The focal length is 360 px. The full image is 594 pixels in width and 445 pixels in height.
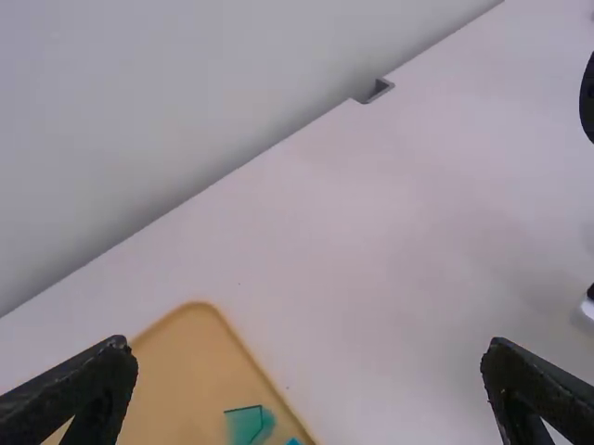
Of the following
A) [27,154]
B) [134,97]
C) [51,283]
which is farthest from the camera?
[51,283]

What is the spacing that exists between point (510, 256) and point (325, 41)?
350 mm

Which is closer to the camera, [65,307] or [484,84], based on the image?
[65,307]

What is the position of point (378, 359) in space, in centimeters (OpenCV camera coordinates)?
(6.3, 11.5, 31.2)

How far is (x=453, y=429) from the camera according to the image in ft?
0.899

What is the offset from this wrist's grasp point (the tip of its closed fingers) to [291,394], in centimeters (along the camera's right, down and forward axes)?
(-1.2, 10.7, 20.9)

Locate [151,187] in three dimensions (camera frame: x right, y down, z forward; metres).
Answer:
(-0.187, -0.047, 0.439)

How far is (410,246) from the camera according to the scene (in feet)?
1.225

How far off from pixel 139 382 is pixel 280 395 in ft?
0.425

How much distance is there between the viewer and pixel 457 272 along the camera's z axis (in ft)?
1.148

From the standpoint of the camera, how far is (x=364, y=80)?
569 mm

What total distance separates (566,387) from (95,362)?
95mm

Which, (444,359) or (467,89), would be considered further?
(467,89)

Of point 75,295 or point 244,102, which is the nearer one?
point 75,295

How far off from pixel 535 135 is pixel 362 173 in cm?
22.1

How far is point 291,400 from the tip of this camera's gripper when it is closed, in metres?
0.235

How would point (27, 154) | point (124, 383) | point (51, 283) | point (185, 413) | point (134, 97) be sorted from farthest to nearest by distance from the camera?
point (51, 283) > point (134, 97) > point (27, 154) > point (185, 413) > point (124, 383)

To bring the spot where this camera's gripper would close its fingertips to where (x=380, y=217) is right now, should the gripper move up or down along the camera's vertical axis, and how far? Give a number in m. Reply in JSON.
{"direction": "up", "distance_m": 0.044}

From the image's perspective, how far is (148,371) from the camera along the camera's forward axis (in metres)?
0.327

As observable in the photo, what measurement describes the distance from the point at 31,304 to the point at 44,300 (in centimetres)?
1.4

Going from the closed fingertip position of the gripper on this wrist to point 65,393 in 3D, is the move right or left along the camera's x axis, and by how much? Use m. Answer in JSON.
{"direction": "left", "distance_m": 0.047}

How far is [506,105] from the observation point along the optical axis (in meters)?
0.484

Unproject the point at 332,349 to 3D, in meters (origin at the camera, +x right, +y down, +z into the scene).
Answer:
(0.025, 0.109, 0.321)

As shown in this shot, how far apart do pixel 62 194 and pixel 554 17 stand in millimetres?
771

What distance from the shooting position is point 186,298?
37.0 cm

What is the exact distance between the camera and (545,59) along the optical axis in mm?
533

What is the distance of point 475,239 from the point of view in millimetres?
369
